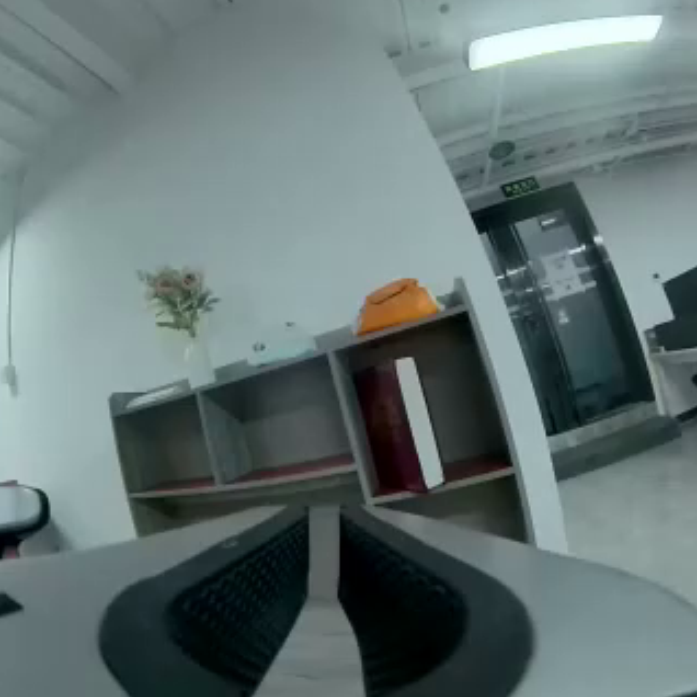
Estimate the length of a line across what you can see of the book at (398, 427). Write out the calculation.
Physical span: about 21.8 cm
Opposite edges: (384, 363), (413, 489)
Span in pixels = sqrt((413 - 384)^2 + (489 - 363)^2) = 129 px
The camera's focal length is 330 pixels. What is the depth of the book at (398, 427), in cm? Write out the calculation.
Depth = focal length * physical span / span in pixels = 330 * 21.8 / 129 = 55.8 cm
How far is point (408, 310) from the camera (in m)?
0.579
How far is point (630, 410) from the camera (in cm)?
257.4
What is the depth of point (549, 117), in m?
2.066
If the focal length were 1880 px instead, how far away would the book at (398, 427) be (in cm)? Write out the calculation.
Depth = focal length * physical span / span in pixels = 1880 * 21.8 / 129 = 317.7 cm
